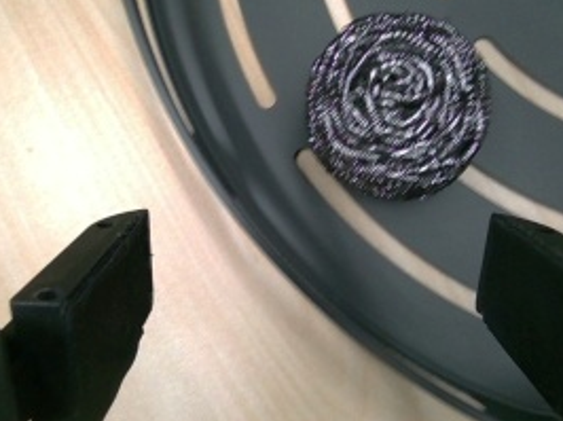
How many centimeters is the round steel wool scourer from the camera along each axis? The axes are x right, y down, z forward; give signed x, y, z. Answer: (3.9, -3.7, 14.1)
